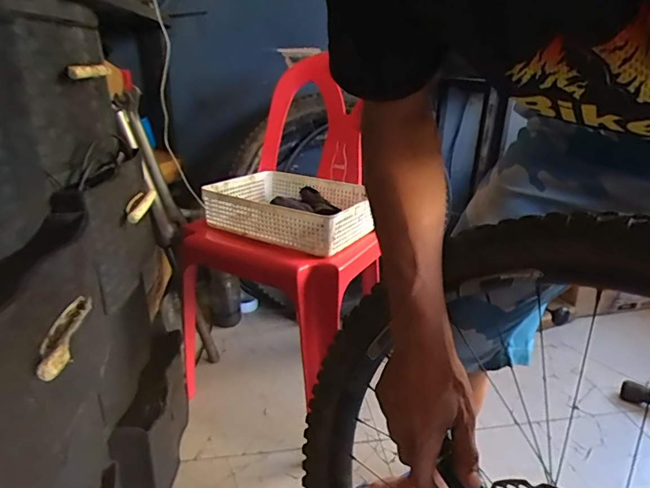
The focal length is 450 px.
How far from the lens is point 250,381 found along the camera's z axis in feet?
3.752

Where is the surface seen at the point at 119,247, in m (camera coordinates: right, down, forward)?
(-0.306, 0.005, 0.667)

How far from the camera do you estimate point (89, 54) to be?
0.684 meters

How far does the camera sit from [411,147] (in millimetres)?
433

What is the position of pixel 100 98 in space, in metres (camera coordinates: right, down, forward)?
(-0.369, -0.239, 0.737)

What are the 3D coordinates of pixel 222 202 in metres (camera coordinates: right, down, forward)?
(-0.217, -0.087, 0.944)

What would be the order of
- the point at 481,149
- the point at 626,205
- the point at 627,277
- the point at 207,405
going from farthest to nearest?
the point at 481,149, the point at 207,405, the point at 626,205, the point at 627,277

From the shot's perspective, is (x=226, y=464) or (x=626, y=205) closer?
(x=626, y=205)

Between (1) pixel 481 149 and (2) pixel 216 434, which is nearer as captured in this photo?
(2) pixel 216 434

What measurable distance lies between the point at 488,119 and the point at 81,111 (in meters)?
1.044

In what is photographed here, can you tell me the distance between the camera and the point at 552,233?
1.338 feet

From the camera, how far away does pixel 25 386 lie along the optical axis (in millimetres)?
366

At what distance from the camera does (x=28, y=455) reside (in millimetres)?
374

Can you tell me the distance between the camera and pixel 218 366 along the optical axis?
3.905ft

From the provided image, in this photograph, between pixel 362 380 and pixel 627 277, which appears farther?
pixel 362 380

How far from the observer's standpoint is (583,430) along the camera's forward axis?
3.341 feet

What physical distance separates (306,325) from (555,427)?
2.158 ft

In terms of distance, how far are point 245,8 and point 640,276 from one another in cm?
143.6

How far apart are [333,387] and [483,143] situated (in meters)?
0.952

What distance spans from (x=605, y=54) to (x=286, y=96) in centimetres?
93.9

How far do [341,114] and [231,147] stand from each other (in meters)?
0.581

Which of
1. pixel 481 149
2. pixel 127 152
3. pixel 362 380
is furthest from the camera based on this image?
pixel 481 149

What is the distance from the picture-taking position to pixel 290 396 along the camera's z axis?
1.075 metres
